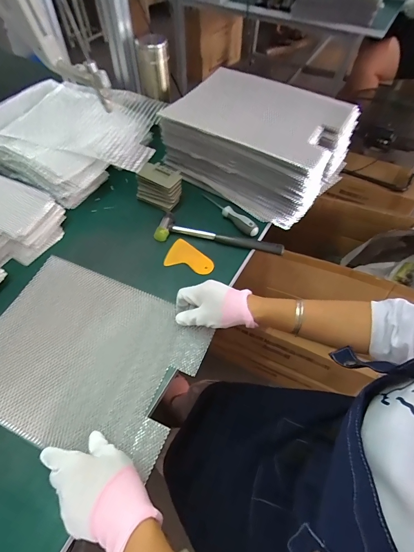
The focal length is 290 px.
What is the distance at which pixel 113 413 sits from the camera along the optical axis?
407 mm

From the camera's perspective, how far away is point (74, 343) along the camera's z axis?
0.48 meters

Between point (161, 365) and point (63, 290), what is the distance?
0.22 m

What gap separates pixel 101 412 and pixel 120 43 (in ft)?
2.44

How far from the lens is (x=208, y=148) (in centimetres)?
57.8

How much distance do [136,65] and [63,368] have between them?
67.9 cm

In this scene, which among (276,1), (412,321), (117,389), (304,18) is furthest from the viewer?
(304,18)

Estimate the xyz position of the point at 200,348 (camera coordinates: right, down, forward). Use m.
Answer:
(-0.010, 0.111, 0.448)

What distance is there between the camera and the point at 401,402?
26.4cm

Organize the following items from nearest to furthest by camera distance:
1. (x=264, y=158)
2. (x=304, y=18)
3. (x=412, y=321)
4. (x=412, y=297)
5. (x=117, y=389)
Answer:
(x=412, y=321)
(x=117, y=389)
(x=264, y=158)
(x=412, y=297)
(x=304, y=18)

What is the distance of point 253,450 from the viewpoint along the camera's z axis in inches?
21.07

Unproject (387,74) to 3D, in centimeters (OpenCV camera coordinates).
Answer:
(98.5, -110.1, 160.5)

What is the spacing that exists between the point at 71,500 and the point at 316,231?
0.76 m

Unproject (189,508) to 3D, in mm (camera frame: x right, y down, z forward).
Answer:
(-30, 396, 502)

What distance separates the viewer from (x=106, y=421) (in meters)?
0.40

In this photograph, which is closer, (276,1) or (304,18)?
(276,1)

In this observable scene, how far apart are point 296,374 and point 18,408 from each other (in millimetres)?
819

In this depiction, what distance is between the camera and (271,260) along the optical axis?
26.39 inches

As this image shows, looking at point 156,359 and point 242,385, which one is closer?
point 156,359

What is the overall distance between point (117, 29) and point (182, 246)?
499 millimetres

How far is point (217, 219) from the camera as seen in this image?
602 millimetres

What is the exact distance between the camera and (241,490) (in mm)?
493

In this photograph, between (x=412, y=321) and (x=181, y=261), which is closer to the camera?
(x=412, y=321)
